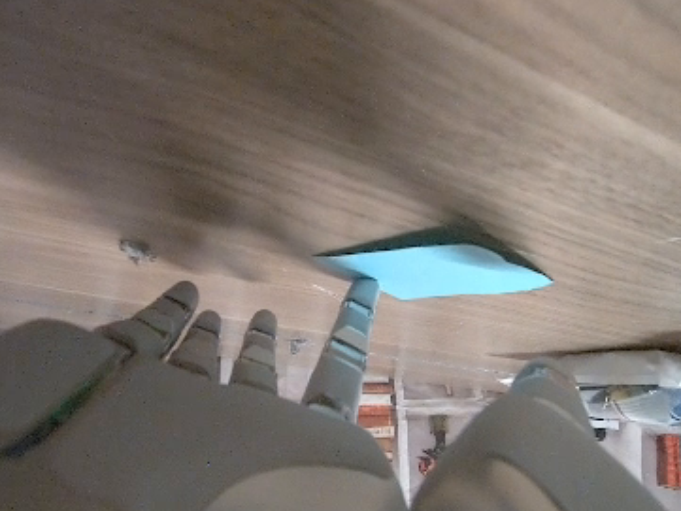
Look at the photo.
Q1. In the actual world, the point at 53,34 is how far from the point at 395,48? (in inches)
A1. 2.5 inches

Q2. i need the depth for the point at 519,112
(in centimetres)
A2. 9.0 centimetres

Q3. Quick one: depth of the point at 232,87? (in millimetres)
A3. 87 millimetres

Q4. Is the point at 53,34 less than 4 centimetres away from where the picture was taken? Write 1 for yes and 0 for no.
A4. 0

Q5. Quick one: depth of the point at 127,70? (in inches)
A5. 3.3 inches

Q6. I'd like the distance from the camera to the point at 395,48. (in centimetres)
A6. 7.6 centimetres

